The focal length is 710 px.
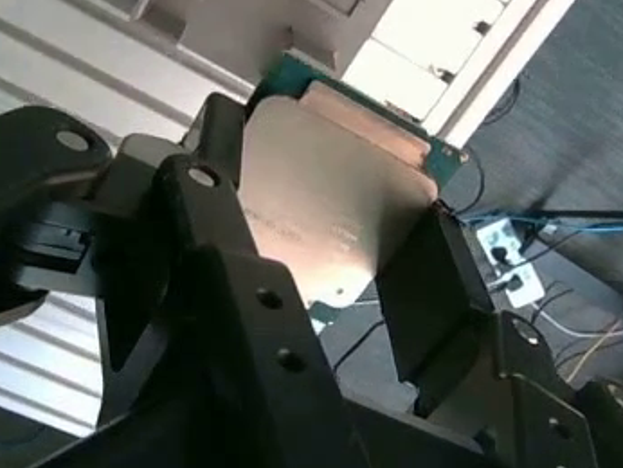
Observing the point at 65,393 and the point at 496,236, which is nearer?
the point at 65,393

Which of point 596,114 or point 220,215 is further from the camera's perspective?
point 596,114

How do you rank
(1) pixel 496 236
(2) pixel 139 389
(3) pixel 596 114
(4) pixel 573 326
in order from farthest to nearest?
1. (4) pixel 573 326
2. (1) pixel 496 236
3. (3) pixel 596 114
4. (2) pixel 139 389

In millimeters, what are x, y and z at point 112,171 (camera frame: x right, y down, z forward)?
(-31, -10, 109)

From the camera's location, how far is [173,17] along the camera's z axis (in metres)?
0.455

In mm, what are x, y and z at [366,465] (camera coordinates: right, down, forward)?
(5, 22, 70)

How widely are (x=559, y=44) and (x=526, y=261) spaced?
0.431 metres

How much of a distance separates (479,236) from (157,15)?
1180mm

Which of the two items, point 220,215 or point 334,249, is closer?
point 220,215

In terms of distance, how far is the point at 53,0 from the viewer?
0.455 meters

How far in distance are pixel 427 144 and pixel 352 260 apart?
0.030 metres

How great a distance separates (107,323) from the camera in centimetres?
10.5

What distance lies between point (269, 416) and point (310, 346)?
14 millimetres

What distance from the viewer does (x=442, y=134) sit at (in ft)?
1.708

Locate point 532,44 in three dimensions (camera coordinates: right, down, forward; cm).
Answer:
(14.8, -12.8, 48.3)

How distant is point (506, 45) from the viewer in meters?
0.487

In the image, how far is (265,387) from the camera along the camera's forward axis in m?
0.072

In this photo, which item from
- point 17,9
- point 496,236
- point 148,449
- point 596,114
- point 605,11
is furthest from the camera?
point 496,236

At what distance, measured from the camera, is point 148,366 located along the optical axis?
0.096 metres

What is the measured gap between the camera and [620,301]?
62.29 inches

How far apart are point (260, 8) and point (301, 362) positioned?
1.351 ft

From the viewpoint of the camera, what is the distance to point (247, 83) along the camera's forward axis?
19.36 inches

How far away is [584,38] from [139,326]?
1386mm
